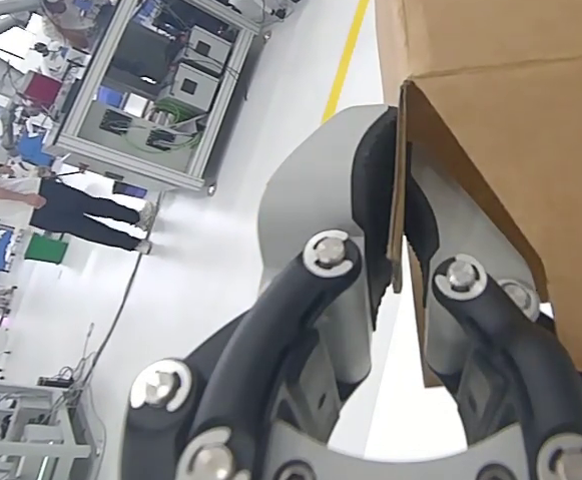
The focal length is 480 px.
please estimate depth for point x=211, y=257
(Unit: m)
2.918

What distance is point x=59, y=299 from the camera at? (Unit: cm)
657.3

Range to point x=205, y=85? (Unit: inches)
120.6

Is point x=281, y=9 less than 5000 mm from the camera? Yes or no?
Yes.

